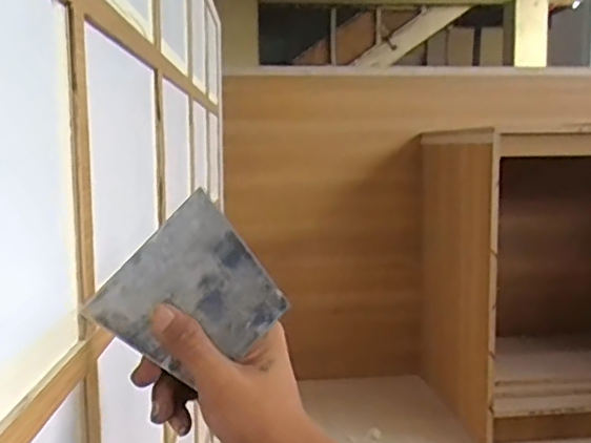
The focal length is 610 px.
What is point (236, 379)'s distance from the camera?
0.375 metres

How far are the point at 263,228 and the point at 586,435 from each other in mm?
1263

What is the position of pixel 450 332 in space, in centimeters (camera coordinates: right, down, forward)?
(50.9, 36.4, 200.3)

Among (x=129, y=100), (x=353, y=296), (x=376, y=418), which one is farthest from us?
(x=353, y=296)

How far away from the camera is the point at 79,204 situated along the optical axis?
0.398 metres

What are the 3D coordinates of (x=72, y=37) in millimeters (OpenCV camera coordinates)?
(-141, -117, 385)

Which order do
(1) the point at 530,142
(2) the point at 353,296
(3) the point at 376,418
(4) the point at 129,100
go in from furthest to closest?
(2) the point at 353,296 > (3) the point at 376,418 > (1) the point at 530,142 > (4) the point at 129,100

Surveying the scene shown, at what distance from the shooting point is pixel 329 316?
235.5 cm

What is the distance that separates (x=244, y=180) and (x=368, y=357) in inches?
32.72

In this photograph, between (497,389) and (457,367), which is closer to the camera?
(497,389)

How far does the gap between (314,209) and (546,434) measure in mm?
1041

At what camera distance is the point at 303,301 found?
2.379 meters

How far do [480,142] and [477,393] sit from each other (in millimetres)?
859

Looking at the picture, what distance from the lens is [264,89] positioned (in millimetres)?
2031

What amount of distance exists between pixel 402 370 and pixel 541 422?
645mm

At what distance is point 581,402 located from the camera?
5.799 ft

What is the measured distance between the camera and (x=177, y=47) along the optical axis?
96.3 centimetres

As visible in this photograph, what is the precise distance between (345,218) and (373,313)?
38.2 centimetres

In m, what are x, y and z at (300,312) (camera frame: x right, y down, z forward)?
(0.018, 0.356, 2.383)

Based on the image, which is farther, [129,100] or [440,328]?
[440,328]

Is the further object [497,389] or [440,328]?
[440,328]

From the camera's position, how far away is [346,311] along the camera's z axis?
91.50 inches

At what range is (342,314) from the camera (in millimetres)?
2336
